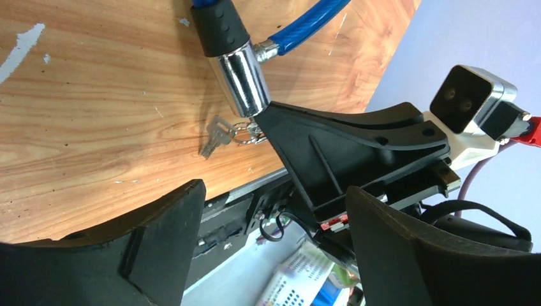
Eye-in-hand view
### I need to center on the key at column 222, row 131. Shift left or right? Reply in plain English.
Left!

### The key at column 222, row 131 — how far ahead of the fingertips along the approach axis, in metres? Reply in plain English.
0.064 m or so.

